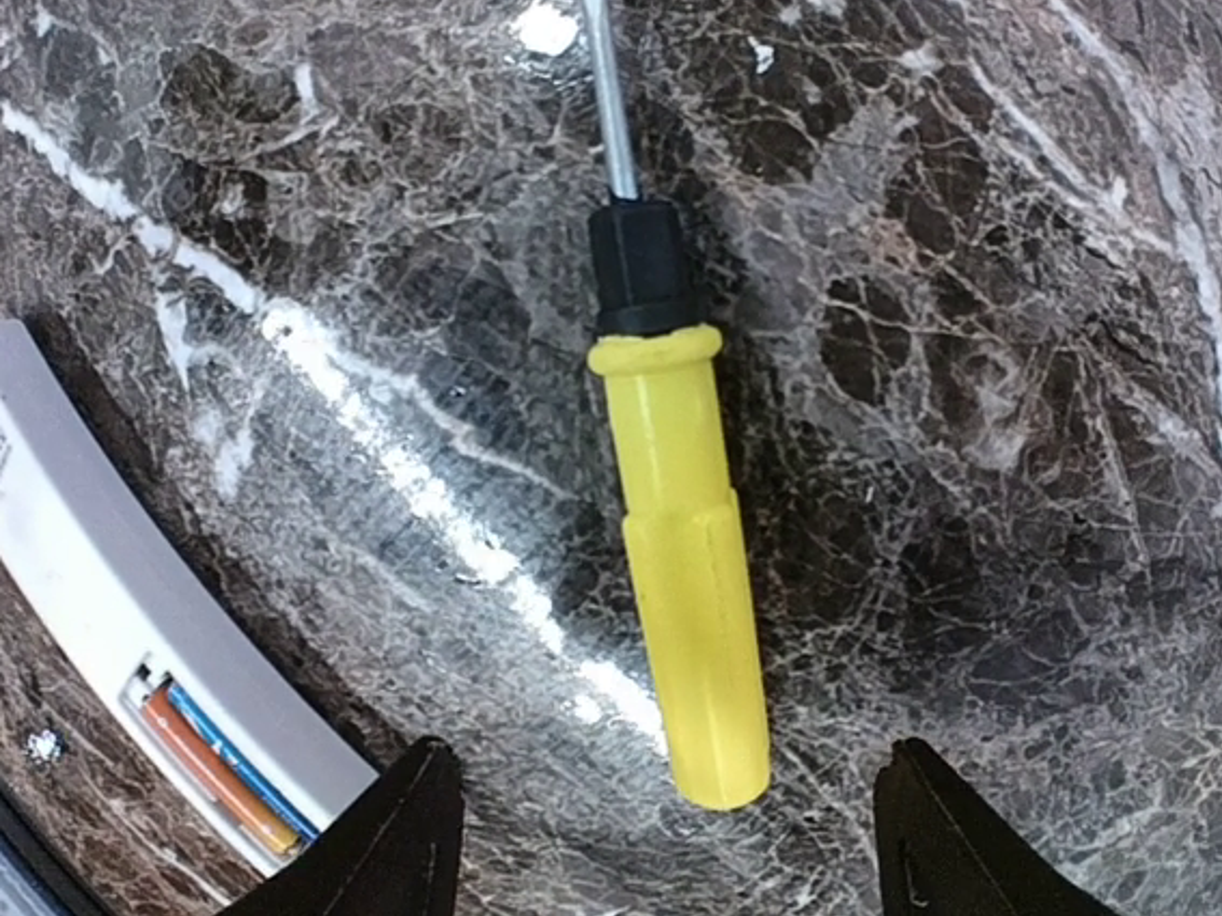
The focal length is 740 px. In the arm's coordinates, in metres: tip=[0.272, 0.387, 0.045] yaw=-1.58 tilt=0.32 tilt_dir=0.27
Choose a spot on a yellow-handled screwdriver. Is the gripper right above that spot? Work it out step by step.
Yellow-handled screwdriver: pixel (654, 354)
Where the gripper would land: (680, 723)
Error right in the picture ≈ -0.004 m
Error up in the picture ≈ 0.058 m
Picture right, in the arm's axes = (cos(yaw), sin(yaw)) = (cos(-1.58), sin(-1.58)) = (-0.009, -1.000)
Picture up, in the arm's axes = (-sin(yaw), cos(yaw)) = (1.000, -0.009)
Move = error right · picture right + error up · picture up = -0.004 · (-0.009, -1.000) + 0.058 · (1.000, -0.009) = (0.058, 0.003) m
Target = tip + move = (0.272, 0.387) + (0.058, 0.003) = (0.330, 0.390) m
Distance to move = √(0.058² + 0.003²) = 0.058 m
Lined up (within 0.02 m)? 0.058 ≥ 0.02, so no
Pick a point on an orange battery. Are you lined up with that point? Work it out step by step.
Orange battery: pixel (175, 731)
Where the gripper would land: (680, 723)
Error right in the picture ≈ -0.105 m
Error up in the picture ≈ -0.019 m
Picture right, in the arm's axes = (cos(yaw), sin(yaw)) = (cos(-1.58), sin(-1.58)) = (-0.009, -1.000)
Picture up, in the arm's axes = (-sin(yaw), cos(yaw)) = (1.000, -0.009)
Move = error right · picture right + error up · picture up = -0.105 · (-0.009, -1.000) + (-0.019) · (1.000, -0.009) = (-0.018, 0.105) m
Target = tip + move = (0.272, 0.387) + (-0.018, 0.105) = (0.254, 0.492) m
Distance to move = √((-0.018)² + 0.105²) = 0.107 m
Lined up (within 0.02 m)? 0.107 ≥ 0.02, so no
